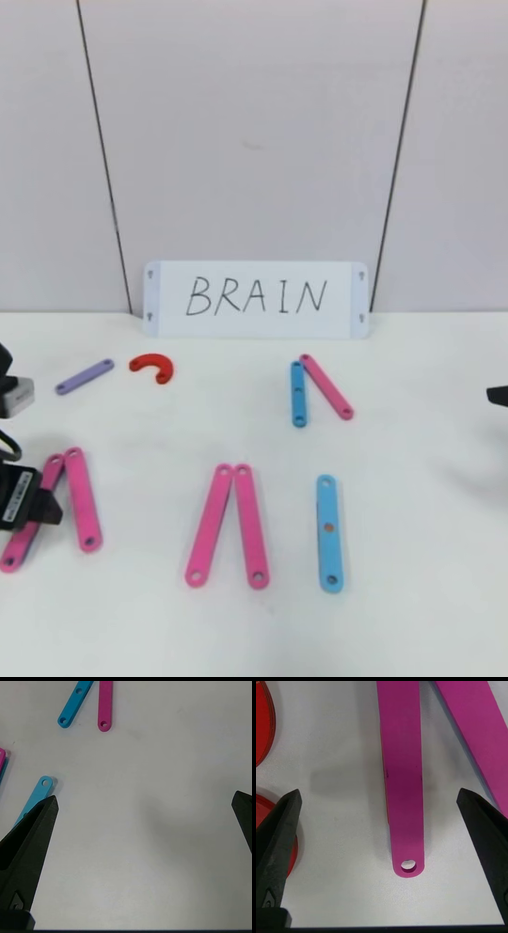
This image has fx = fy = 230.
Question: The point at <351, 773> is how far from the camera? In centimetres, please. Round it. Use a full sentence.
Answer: The distance between the lens and the point at <351, 773> is 13 centimeters.

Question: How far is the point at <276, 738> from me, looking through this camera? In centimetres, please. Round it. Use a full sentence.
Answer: The z-distance from the camera to the point at <276, 738> is 12 centimeters.

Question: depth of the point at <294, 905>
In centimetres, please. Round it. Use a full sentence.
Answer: The camera's distance to the point at <294, 905> comes out to 16 centimeters.

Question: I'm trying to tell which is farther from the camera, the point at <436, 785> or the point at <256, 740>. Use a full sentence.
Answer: Comparing how far the point at <436, 785> and the point at <256, 740> are from the camera, the farther is the point at <436, 785>.

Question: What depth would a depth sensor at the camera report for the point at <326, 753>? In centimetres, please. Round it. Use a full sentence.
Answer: From the look of it, the point at <326, 753> is 13 centimeters from the camera.

